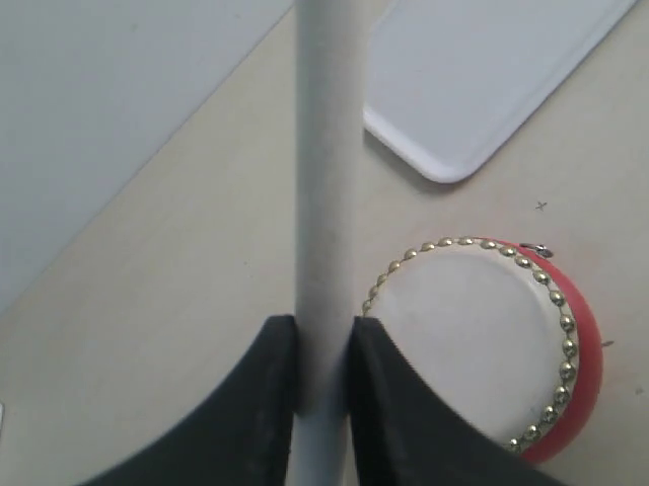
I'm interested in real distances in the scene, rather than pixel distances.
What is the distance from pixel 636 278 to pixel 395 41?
0.304 metres

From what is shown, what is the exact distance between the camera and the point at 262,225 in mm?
514

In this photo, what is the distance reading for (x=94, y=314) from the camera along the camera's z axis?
604 millimetres

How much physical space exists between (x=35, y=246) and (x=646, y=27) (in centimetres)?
69.7

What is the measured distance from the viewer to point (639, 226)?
13.45 inches

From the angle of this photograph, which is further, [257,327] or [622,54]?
[257,327]

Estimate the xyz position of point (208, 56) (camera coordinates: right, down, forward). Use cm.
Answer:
(-13.3, -19.2, 58.7)

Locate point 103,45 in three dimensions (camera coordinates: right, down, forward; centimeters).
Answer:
(-22.4, -18.1, 51.8)

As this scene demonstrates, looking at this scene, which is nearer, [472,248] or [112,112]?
[472,248]

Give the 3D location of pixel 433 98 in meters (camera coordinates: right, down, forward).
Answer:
(0.101, -0.111, 0.454)

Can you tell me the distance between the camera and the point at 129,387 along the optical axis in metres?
0.535

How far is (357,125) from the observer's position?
3.70 inches

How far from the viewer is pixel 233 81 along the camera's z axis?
2.003 feet

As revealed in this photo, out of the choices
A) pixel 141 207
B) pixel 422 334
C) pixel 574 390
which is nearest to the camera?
pixel 574 390

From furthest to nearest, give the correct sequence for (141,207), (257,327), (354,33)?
1. (141,207)
2. (257,327)
3. (354,33)

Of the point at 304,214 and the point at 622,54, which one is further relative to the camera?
the point at 622,54

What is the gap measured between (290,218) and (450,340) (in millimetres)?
255

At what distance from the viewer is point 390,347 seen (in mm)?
100

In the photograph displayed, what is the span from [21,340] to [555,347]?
2.167ft

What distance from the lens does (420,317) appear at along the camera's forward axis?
11.30 inches

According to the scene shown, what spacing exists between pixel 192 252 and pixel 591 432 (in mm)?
405

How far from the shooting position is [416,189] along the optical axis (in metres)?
0.437

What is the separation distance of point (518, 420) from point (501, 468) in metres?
0.211
